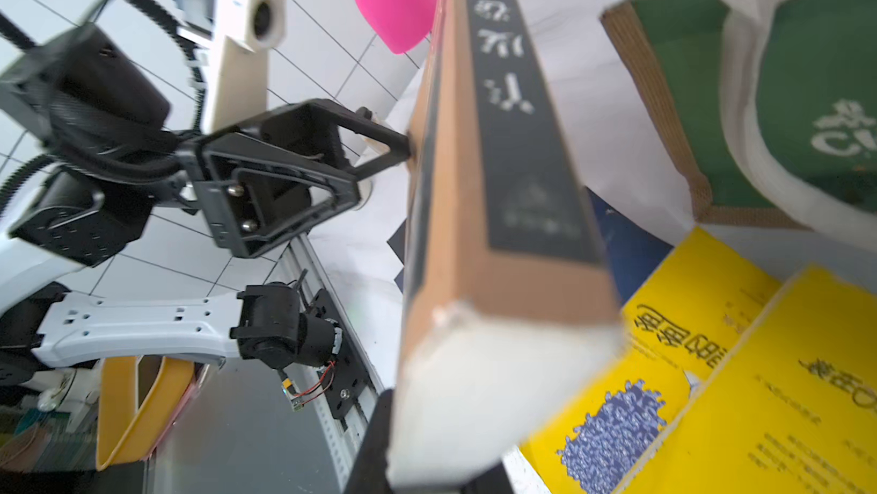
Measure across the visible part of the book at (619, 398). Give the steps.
Real size ~ 20.7 cm
Edge pixels: (549, 488), (736, 253)
Size in pixels = sqrt((736 - 549)**2 + (488 - 253)**2) = 300 px
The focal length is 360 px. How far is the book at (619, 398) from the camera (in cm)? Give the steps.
Distance = focal length * real size / size in pixels = 360 * 20.7 / 300 = 24.8 cm
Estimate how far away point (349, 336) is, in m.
0.529
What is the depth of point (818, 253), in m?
0.255
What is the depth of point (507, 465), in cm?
6.7
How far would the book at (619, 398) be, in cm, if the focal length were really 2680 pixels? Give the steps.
Distance = focal length * real size / size in pixels = 2680 * 20.7 / 300 = 184.9 cm
